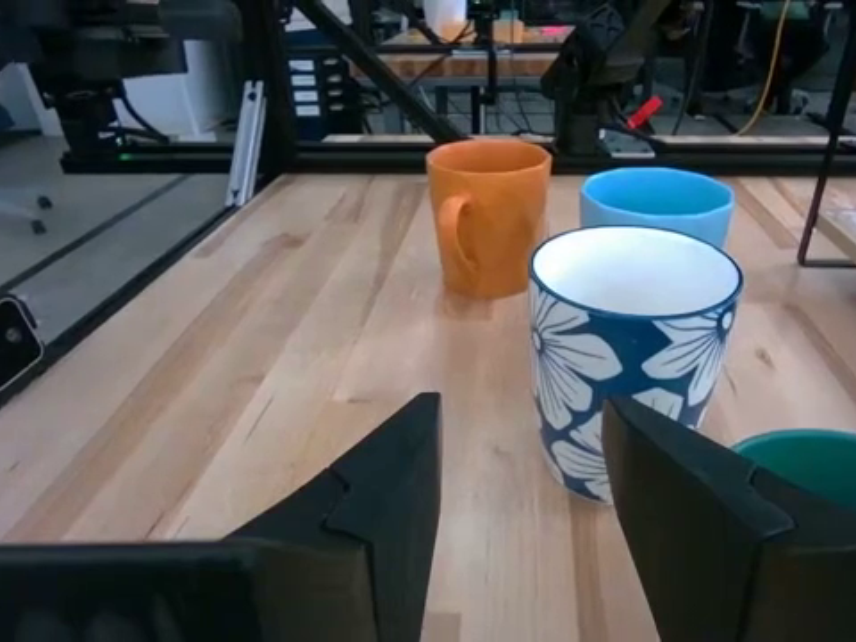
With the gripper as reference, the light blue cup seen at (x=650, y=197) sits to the right.
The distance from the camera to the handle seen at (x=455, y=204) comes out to 367 mm.
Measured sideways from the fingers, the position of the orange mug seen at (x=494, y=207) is 3 mm to the left.
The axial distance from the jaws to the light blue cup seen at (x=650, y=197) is 290 mm.
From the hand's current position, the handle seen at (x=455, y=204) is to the left.
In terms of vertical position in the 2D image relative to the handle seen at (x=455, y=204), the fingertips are further down.
